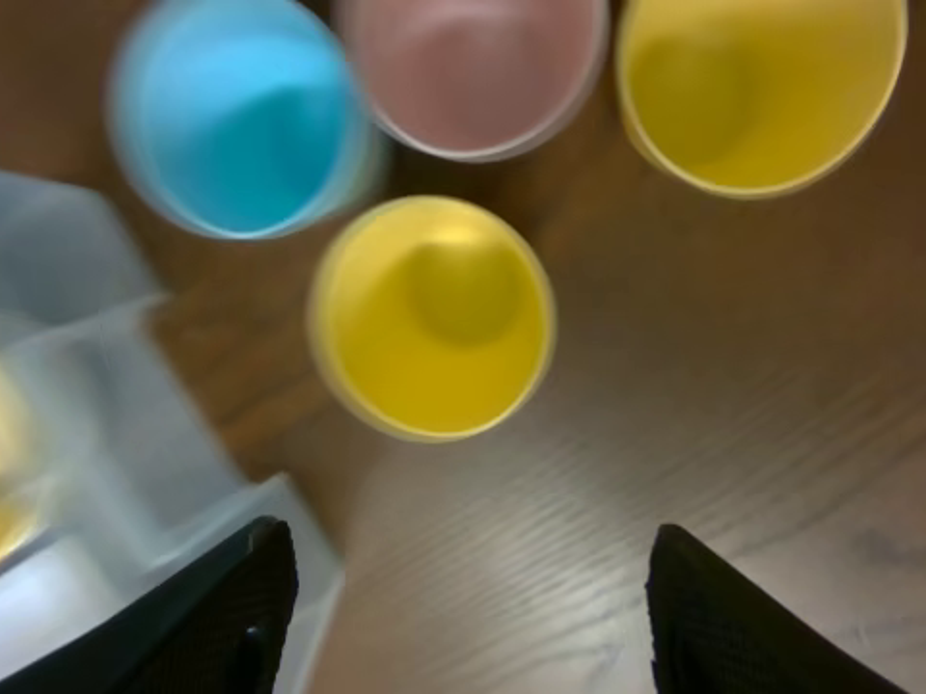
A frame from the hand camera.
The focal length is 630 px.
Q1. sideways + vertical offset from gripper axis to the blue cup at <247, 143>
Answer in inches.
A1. 3.2 in left, 1.7 in up

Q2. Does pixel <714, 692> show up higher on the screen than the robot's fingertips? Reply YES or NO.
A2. NO

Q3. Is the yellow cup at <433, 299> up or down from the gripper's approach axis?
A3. down

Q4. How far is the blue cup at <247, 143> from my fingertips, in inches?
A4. 7.7 in

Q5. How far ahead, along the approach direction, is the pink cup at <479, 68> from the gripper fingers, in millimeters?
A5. 213 mm

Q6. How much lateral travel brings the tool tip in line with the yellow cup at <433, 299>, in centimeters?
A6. 1.4 cm left

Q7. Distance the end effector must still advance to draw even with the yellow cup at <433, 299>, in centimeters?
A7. 18.6 cm

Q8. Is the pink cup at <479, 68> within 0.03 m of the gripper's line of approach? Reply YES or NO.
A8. NO

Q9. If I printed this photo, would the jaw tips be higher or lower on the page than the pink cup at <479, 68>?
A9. lower

